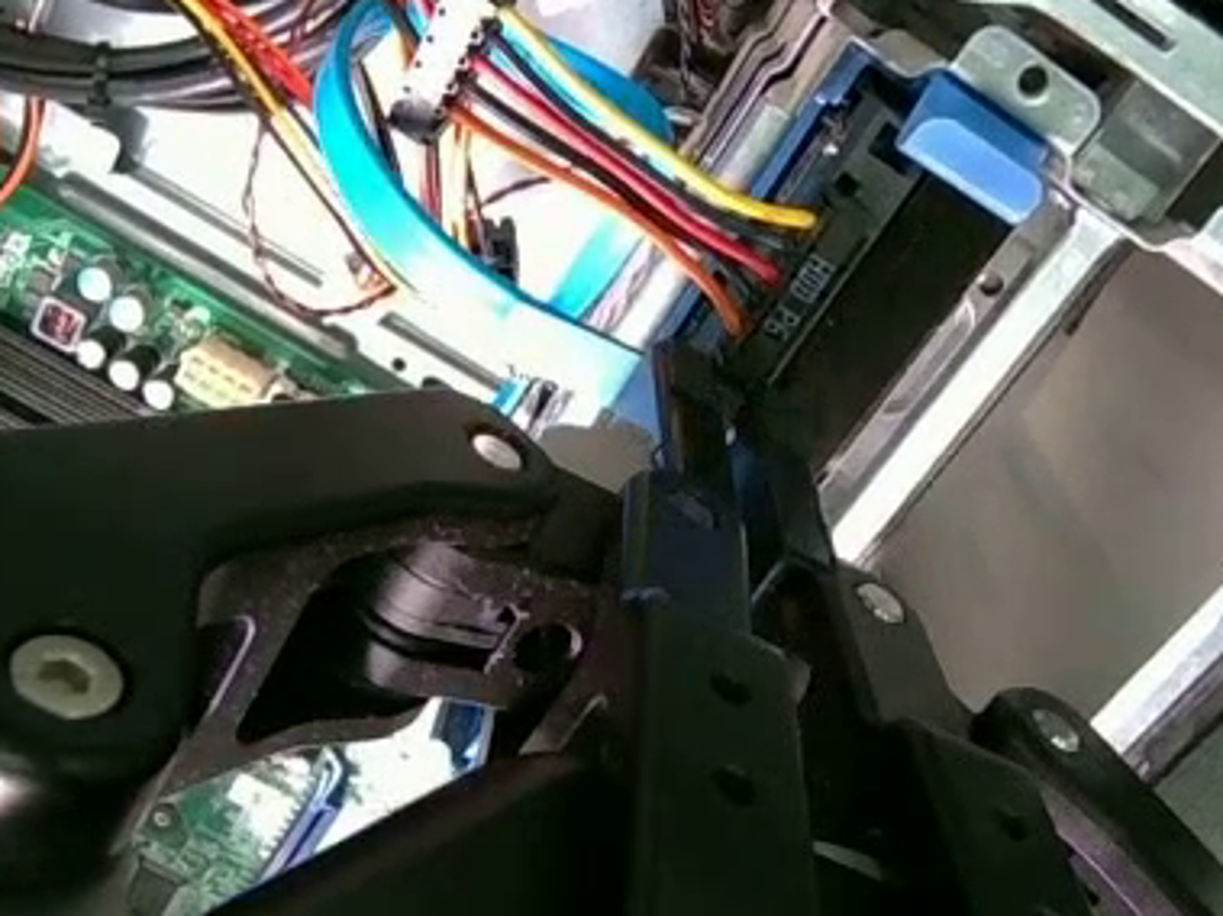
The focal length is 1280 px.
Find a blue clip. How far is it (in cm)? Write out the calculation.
Pixel: (963, 137)
Opposite edges: (917, 108), (1043, 192)
Size in pixels = √((1043 - 917)² + (192 - 108)²) = 151 px
Actual size ≈ 1.7 cm
Distance from the camera = focal length · actual size / size in pixels = 1280 · 1.7 / 151 = 14.4 cm
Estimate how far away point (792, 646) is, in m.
0.124
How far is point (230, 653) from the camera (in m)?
0.095
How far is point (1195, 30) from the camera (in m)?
0.127
